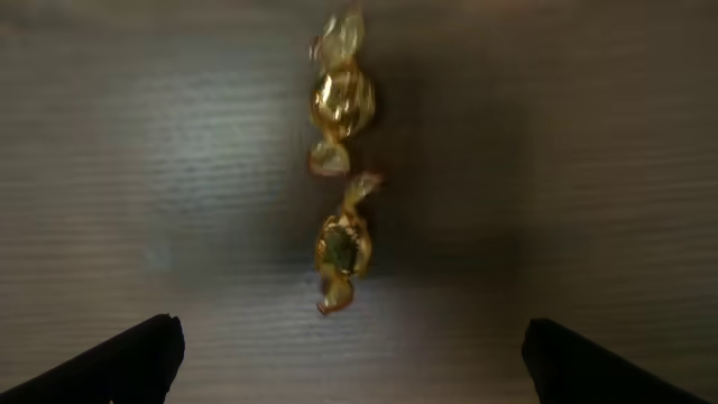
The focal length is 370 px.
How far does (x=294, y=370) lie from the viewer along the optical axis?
15.2 cm

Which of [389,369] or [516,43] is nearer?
[516,43]

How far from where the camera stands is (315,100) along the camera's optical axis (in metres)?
0.126

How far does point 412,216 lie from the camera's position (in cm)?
14.2

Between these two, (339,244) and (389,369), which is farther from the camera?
(389,369)

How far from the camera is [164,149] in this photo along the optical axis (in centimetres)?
13.5

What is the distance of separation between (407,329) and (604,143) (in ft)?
0.345

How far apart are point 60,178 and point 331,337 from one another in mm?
121

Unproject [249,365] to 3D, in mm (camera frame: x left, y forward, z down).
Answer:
(44, 151, 66)

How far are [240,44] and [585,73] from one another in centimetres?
12.6

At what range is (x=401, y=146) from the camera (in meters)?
0.138

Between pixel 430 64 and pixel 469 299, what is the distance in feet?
0.303

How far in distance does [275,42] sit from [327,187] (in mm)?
56

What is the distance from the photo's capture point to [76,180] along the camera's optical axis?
0.450 feet

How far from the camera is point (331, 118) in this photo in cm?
12.6

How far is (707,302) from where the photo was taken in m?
0.152

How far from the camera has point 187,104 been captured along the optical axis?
13.3 cm

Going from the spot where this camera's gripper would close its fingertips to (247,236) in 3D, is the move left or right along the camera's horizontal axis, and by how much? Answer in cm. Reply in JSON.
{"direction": "left", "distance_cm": 4.3}

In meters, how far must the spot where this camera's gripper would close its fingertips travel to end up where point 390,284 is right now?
0.049

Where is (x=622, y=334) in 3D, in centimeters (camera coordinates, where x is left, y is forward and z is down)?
(-11.1, 15.3, 5.4)

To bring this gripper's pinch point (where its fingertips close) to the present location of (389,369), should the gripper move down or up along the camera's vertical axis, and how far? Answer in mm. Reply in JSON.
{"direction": "down", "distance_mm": 38}

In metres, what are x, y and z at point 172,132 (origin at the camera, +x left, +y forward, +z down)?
(0.068, 0.134, -0.027)

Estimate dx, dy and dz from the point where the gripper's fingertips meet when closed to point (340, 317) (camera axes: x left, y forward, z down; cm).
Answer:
(0.7, 4.9, 1.5)

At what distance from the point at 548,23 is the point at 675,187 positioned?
82mm

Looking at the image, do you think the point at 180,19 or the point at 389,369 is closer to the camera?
the point at 180,19
